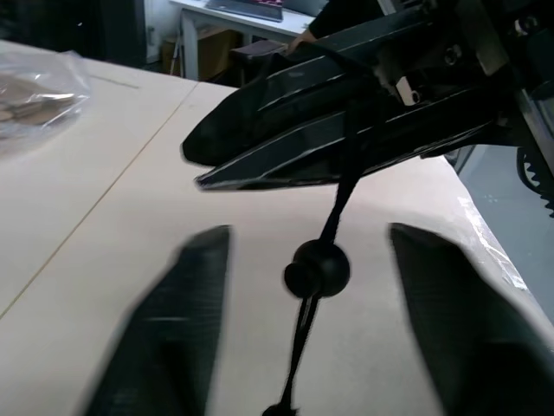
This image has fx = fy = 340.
distance pixel 224,250 and pixel 344,362
(in cm) Just the number. 15.5
Do you think pixel 454,133 or pixel 344,362 is closer to the camera? pixel 454,133
closest to cam between pixel 20,322 and pixel 224,250? pixel 224,250
From where the camera is, is pixel 61,90 the more distant one compared to pixel 349,51? (Y/N) Y.
Measure pixel 349,51 to pixel 344,65, straight line. (in cm) Just the number. 0.5
Is pixel 344,65 out past 20 cm from the camera? (Y/N) N.
Please compute the straight-line distance between pixel 454,133 and pixel 61,90. (in cm) Just the number. 49.9
